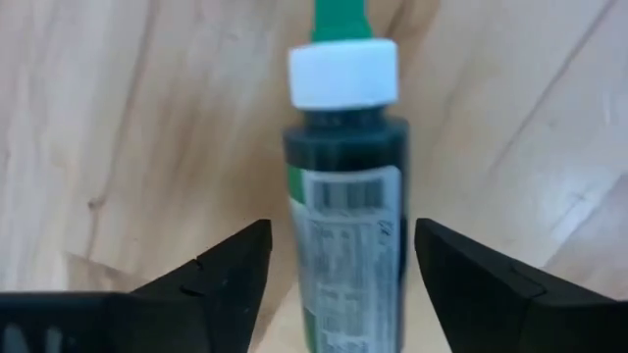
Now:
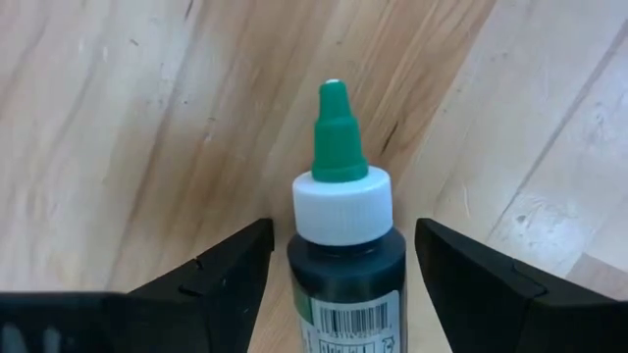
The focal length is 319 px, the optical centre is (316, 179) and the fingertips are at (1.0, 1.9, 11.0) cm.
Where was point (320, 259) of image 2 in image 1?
[315, 131]
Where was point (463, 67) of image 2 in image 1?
out of view
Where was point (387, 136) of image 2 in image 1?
[393, 19]
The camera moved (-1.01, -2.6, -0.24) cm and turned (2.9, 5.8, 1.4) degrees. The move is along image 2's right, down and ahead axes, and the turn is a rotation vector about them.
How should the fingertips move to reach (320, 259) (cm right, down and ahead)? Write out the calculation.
In image 1: (315, 131)
Lens distortion: small
With the camera's turn undone = (315, 131) rotated by (-2.9, -5.8, -1.4) degrees = (282, 148)
Disparity in y = 148 - 259 = -111 px
Pixels from centre = 148 - 179 = -31 px
Depth = (focal length * move down - pixels from centre * move ahead) / disparity = (319 * (-2.6) - (-31) * (-0.24)) / (-111) = (-829.4 - 7.44) / (-111) = -836.84 / (-111) = 7.5 cm
Right of the camera = (x - centre x) * depth / focal length = (320 - 316) * 7.5 / 319 = 0.1 cm
Down from the camera = (y - centre y) * depth / focal length = (259 - 179) * 7.5 / 319 = 1.9 cm
From the fingertips = (right, down, depth) - fingertips = (0.1, 1.9, 7.5) - (1.0, 1.9, 11.0) = (-0.9, 0.0, -3.5) cm
Between the fingers? maybe
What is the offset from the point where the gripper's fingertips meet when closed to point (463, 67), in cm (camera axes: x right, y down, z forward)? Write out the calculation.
In image 1: out of view, so can't triangulate
Estimated depth ~ 9.5 cm
Right of the camera = (x - centre x) * depth / focal length = (463 - 316) * 9.5 / 319 = 4.4 cm
Down from the camera = (y - centre y) * depth / focal length = (67 - 179) * 9.5 / 319 = -3.3 cm
From the fingertips = (right, down, depth) - fingertips = (4.4, -3.3, 9.5) - (1.0, 1.9, 11.0) = (3.4, -5.2, -1.5) cm
Between the fingers? no
